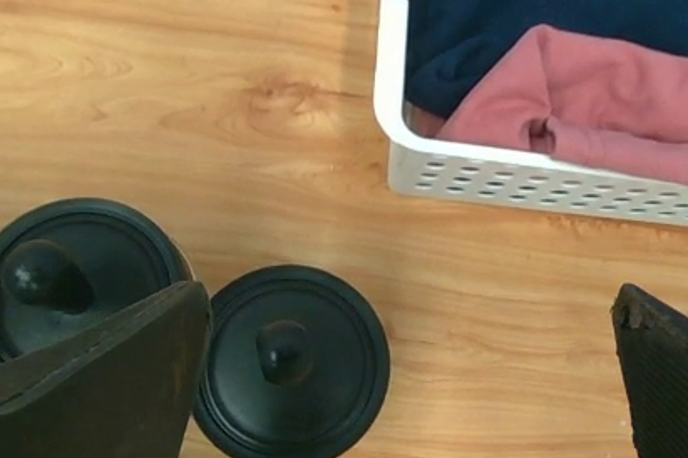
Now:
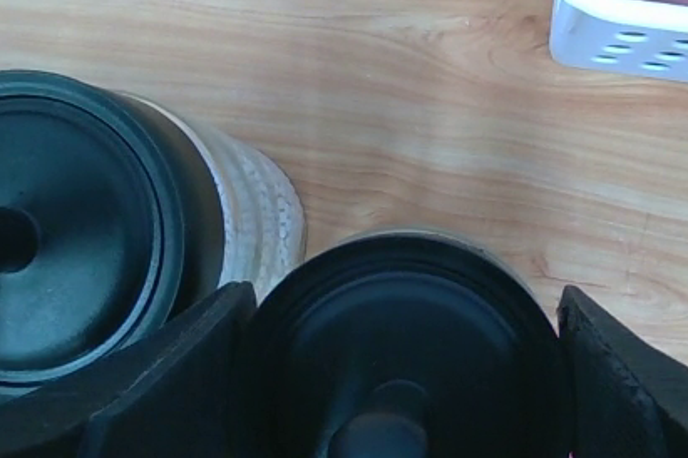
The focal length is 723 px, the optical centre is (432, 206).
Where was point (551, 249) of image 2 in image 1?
[395, 319]
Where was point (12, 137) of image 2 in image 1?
[71, 206]
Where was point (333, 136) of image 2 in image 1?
[238, 244]
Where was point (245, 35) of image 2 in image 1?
[173, 176]
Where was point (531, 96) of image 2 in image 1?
[377, 215]
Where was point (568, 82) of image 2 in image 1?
[401, 205]
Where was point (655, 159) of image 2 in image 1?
[462, 255]
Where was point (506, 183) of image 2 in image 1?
[362, 273]
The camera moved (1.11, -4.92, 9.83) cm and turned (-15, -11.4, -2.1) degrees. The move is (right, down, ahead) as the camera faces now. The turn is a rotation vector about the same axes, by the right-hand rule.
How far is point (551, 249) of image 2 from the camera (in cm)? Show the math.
In image 1: (395, 319)
Lens distortion: small
Without the rotation = (395, 319) rotated by (15, 11.4, 2.1) degrees = (540, 129)
Disparity in y = 129 − 249 = -120 px
Pixels from centre = 129 − 206 = -77 px
Depth = (focal length × move down − pixels from centre × move ahead) / disparity = (723 × (-4.92) − (-77) × 9.83) / (-120) = (-3557.16 − (-756.91)) / (-120) = -2800.25 / (-120) = 23.3 cm
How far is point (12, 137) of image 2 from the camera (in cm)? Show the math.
In image 1: (71, 206)
Lens distortion: small
Without the rotation = (71, 206) rotated by (15, 11.4, 2.1) degrees = (231, 9)
Disparity in x = 231 − 12 = 219 px
Pixels from centre = 231 − 432 = -201 px
Depth = (focal length × move right − pixels from centre × move ahead) / disparity = (723 × 1.11 − (-201) × 9.83) / 219 = (802.53 − (-1975.83)) / 219 = 2778.36 / 219 = 12.7 cm
